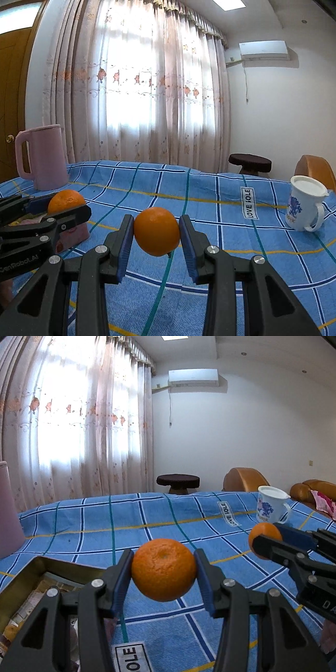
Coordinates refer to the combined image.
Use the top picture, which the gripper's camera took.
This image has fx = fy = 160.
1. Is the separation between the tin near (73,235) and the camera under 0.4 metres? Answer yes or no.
yes
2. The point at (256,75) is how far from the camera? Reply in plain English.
The camera sees the point at (256,75) at a depth of 1.89 metres.
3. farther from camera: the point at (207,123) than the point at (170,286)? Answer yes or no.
yes
